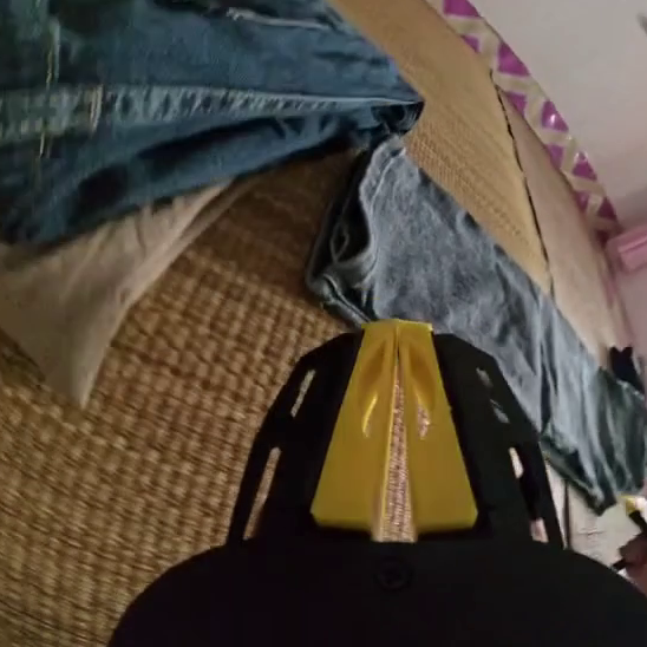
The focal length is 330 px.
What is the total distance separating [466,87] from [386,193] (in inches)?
35.10

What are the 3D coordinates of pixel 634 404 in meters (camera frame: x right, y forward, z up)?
(0.874, 0.657, -0.248)

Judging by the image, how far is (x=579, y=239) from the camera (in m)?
1.23

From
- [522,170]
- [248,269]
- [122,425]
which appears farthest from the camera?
[522,170]

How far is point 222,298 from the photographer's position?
229 mm

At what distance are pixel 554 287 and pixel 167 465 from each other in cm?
81.3

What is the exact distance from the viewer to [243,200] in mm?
259

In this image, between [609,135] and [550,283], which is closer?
[550,283]

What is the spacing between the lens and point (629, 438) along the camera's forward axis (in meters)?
0.64

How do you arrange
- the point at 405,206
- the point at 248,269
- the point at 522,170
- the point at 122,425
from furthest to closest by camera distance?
the point at 522,170 > the point at 405,206 > the point at 248,269 > the point at 122,425

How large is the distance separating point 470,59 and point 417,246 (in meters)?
1.47

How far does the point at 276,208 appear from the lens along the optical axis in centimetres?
27.3

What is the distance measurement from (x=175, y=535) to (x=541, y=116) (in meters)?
2.40

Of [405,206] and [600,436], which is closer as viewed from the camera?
[405,206]

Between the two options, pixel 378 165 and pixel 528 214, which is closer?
pixel 378 165

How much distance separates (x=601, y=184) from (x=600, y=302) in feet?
4.60

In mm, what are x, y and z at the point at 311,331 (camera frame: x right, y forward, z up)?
(-10, 252, -6)

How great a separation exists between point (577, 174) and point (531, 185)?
1.48 m

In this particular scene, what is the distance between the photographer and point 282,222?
0.892 feet

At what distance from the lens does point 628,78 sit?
1.07 meters

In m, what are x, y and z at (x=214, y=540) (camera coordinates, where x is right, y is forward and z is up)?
(-0.071, 0.174, -0.126)

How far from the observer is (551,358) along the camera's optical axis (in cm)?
48.1

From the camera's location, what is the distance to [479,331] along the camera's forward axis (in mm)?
364
